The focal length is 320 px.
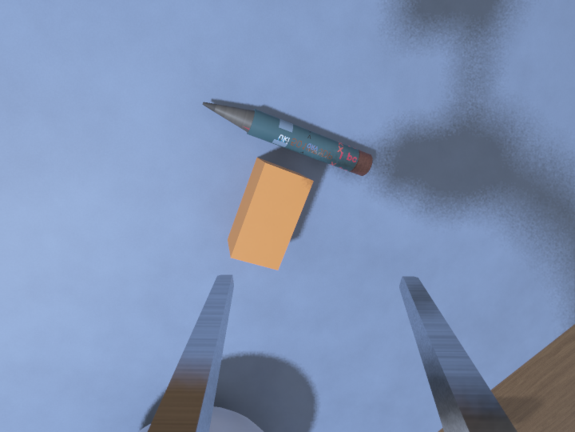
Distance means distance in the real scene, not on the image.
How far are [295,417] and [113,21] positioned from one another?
1.146 feet

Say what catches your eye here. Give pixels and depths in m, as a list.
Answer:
- block (267, 214): 0.207 m
- marker (295, 138): 0.216 m

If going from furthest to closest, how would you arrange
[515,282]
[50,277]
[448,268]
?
[515,282]
[448,268]
[50,277]

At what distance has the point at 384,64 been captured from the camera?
0.23 m

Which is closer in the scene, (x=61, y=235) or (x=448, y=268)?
(x=61, y=235)

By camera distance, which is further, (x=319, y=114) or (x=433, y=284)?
(x=433, y=284)

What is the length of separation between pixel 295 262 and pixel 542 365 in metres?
1.91

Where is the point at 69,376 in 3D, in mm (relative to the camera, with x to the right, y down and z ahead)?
(-166, 122, 242)

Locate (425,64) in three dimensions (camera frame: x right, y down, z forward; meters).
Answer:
(0.105, -0.116, 0.242)

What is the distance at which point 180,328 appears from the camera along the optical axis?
0.830 ft

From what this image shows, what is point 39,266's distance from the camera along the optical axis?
0.22 meters

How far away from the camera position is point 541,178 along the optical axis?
29.9 centimetres

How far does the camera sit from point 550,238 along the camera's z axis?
0.32 metres

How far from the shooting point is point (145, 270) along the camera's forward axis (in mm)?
234

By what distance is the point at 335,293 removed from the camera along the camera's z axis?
27.9 cm

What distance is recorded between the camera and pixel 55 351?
0.23 metres

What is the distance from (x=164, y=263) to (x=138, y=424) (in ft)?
0.48

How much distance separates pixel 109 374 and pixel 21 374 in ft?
0.19
